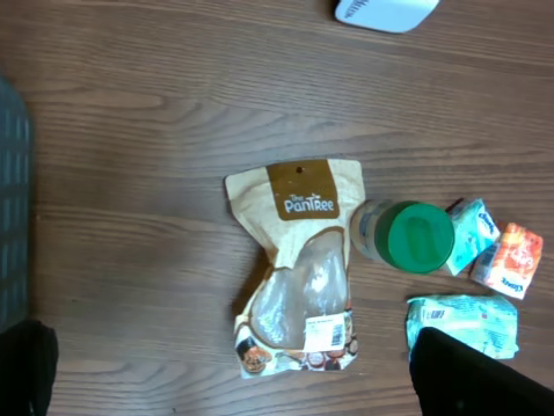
If the photo were rotated 360 degrees, which side would the green cap located at [413, 233] end up on, right or left?
right
To tow the green cap located at [413, 233] toward the nearer side edge of the picture, do you pull it left?
no
